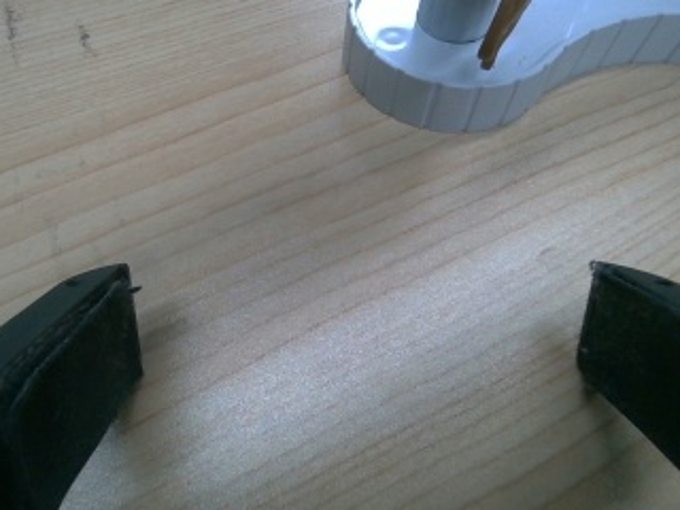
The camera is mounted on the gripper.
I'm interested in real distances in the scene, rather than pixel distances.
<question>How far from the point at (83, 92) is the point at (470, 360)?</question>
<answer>The estimated distance from the point at (83, 92) to the point at (470, 360) is 4.9 in.</answer>
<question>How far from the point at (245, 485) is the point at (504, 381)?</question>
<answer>The estimated distance from the point at (245, 485) to the point at (504, 381) is 2.2 in.</answer>
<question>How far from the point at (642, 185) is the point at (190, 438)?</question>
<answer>The estimated distance from the point at (642, 185) to the point at (190, 438) is 4.8 in.</answer>
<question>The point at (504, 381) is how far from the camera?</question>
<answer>The depth of the point at (504, 381) is 3.8 in.</answer>
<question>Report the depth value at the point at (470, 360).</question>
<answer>The camera depth at the point at (470, 360) is 3.8 in.</answer>
